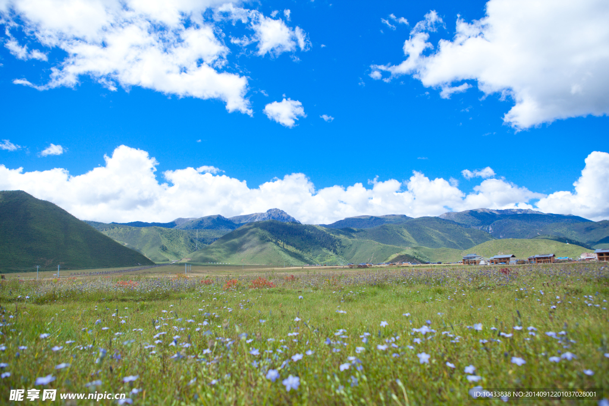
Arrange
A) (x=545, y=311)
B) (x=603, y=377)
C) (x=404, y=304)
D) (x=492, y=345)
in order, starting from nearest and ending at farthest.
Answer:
(x=603, y=377) → (x=492, y=345) → (x=545, y=311) → (x=404, y=304)

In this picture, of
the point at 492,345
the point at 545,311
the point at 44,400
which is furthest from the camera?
the point at 545,311

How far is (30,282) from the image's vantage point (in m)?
20.5

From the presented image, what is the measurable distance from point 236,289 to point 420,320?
1203 cm

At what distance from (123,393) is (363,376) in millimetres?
2967

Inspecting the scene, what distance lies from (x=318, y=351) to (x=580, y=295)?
9.98 meters

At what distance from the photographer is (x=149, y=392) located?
3223mm

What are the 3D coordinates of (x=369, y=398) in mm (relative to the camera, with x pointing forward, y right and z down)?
(2740, 692, 2100)

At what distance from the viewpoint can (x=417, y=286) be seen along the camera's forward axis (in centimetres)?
1390

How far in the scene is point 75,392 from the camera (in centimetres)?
308

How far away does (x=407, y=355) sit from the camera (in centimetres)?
355

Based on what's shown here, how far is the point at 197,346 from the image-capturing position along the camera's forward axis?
4.89 meters

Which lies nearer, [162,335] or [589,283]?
[162,335]

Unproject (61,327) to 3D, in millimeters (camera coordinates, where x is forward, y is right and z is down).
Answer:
(5797, -5515, 2835)

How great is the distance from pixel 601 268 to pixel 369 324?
1985cm

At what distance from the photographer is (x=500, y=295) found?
30.7ft

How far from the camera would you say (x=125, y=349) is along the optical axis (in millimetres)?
4371

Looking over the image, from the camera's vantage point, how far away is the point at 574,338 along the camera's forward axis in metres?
3.54

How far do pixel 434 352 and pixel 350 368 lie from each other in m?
1.22

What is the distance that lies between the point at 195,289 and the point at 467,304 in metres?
14.9

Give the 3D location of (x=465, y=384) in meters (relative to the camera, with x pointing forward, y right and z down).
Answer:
(3.01, 1.90, 2.14)
